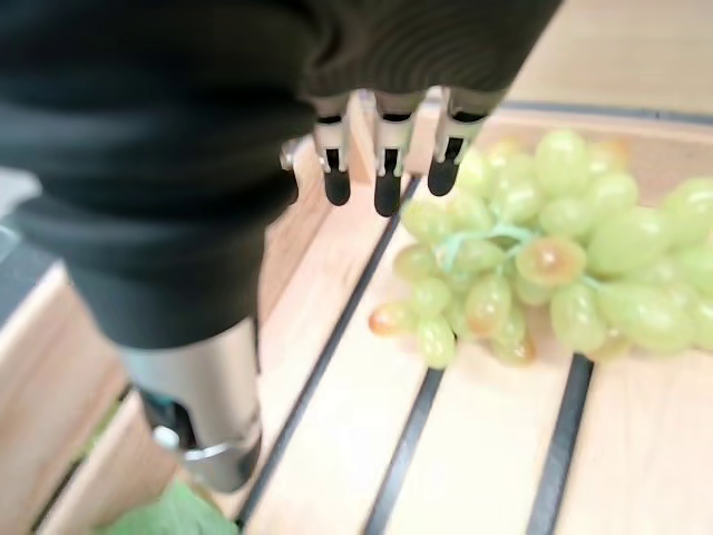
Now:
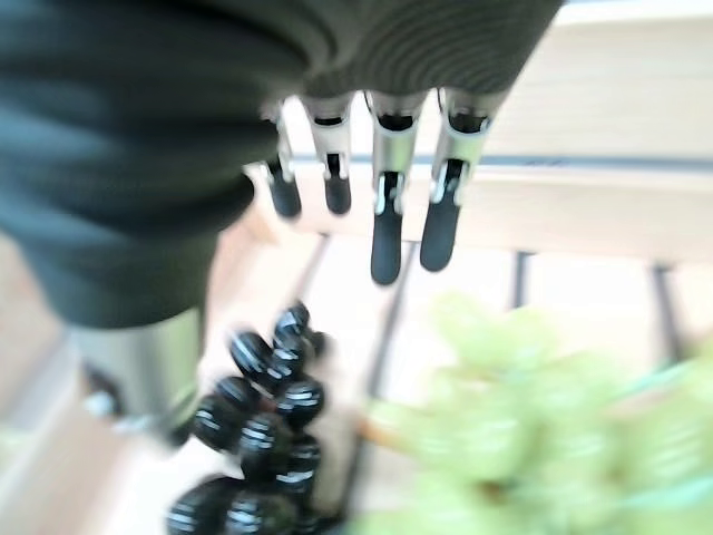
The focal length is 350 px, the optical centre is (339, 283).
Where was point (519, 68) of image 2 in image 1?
on the gripper
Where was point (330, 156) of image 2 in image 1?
on the gripper
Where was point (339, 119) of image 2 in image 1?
on the gripper
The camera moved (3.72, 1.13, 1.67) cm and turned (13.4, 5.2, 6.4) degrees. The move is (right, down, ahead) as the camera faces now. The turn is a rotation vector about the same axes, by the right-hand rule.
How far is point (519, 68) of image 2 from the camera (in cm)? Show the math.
In image 1: it moves with the camera, so can't triangulate
Depth ≈ 7.6 cm
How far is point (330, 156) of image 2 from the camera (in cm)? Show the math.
In image 1: it moves with the camera, so can't triangulate
Depth ≈ 14.5 cm
